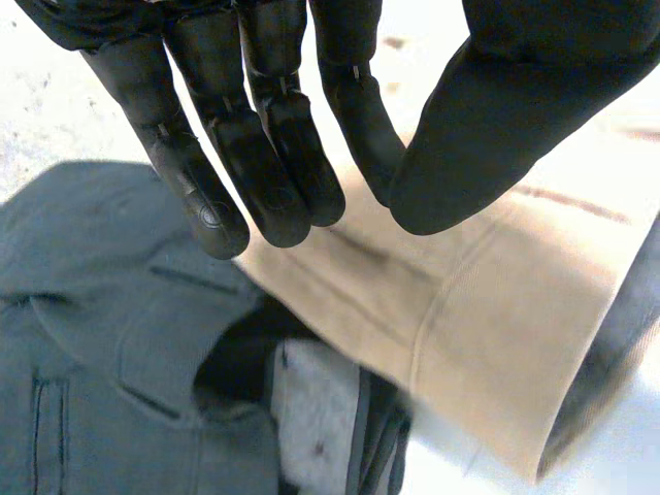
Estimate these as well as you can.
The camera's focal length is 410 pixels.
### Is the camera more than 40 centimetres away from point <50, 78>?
yes

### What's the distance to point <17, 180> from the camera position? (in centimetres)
around 50.0 centimetres

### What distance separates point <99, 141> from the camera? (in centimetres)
around 53.7 centimetres

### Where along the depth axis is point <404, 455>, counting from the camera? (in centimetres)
around 16.8 centimetres

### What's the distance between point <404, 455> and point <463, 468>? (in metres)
around 0.025 metres

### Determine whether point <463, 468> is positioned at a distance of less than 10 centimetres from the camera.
no

